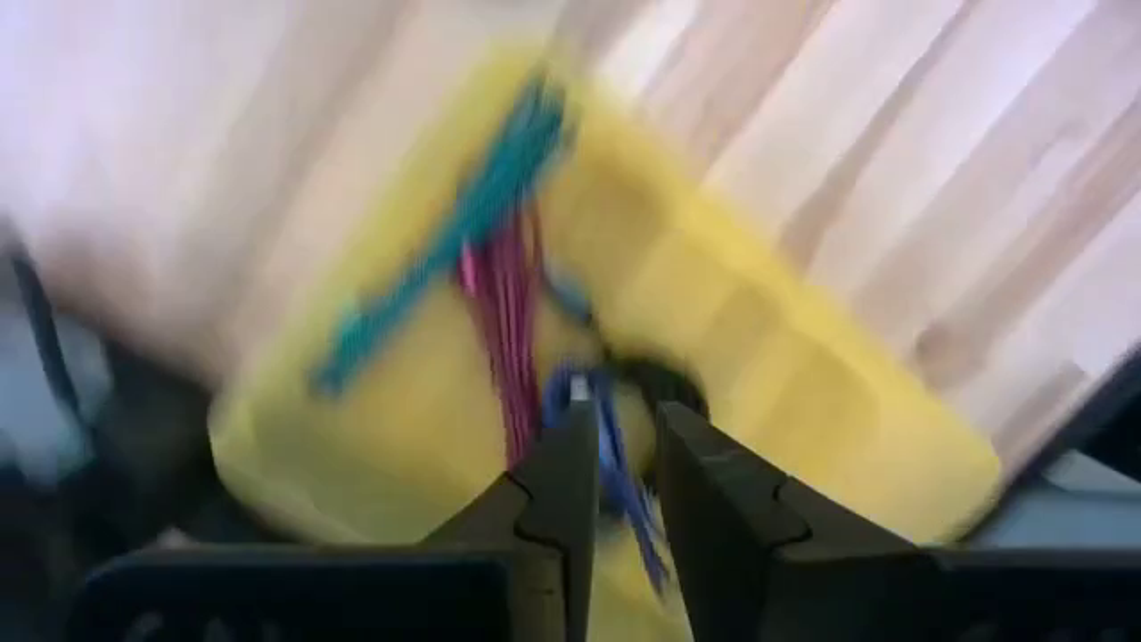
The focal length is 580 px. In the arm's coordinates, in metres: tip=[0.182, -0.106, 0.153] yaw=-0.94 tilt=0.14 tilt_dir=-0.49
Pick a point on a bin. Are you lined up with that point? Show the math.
Bin: at (803, 384)
Where the gripper would land: (555, 270)
Error right in the image ≈ 0.122 m
Error up in the image ≈ -0.060 m
Image right, in the arm's axes = (cos(yaw), sin(yaw)) = (cos(-0.94), sin(-0.94)) = (0.590, -0.808)
Image up, in the arm's axes = (-sin(yaw), cos(yaw)) = (0.808, 0.590)
Move = error right × image right + error up × image up = 0.122 × (0.590, -0.808) + (-0.060) × (0.808, 0.590) = (0.023, -0.134) m
New position = tip + move = (0.182, -0.106) + (0.023, -0.134) = (0.205, -0.240) m
Length of the move = √(0.023² + (-0.134)²) = 0.136 m
Lined up (within 0.02 m)? 0.136 ≥ 0.02, so no
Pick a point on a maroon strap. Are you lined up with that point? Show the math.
Maroon strap: at (505, 339)
Where the gripper would land: (555, 270)
Error right in the image ≈ -0.023 m
Error up in the image ≈ -0.030 m
Image right, in the arm's axes = (cos(yaw), sin(yaw)) = (cos(-0.94), sin(-0.94)) = (0.590, -0.808)
Image up, in the arm's axes = (-sin(yaw), cos(yaw)) = (0.808, 0.590)
Move = error right × image right + error up × image up = -0.023 × (0.590, -0.808) + (-0.030) × (0.808, 0.590) = (-0.038, 0.001) m
New position = tip + move = (0.182, -0.106) + (-0.038, 0.001) = (0.144, -0.105) m
Length of the move = √((-0.038)² + 0.001²) = 0.038 m
Lined up (within 0.02 m)? 0.038 ≥ 0.02, so no
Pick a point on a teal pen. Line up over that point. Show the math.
Teal pen: at (446, 241)
Where the gripper would land: (555, 270)
Error right in the image ≈ -0.047 m
Error up in the image ≈ 0.014 m
Image right, in the arm's axes = (cos(yaw), sin(yaw)) = (cos(-0.94), sin(-0.94)) = (0.590, -0.808)
Image up, in the arm's axes = (-sin(yaw), cos(yaw)) = (0.808, 0.590)
Move = error right × image right + error up × image up = -0.047 × (0.590, -0.808) + 0.014 × (0.808, 0.590) = (-0.016, 0.046) m
New position = tip + move = (0.182, -0.106) + (-0.016, 0.046) = (0.166, -0.060) m
Length of the move = √((-0.016)² + 0.046²) = 0.049 m
Already lined up (within 0.02 m)? 0.049 ≥ 0.02, so no
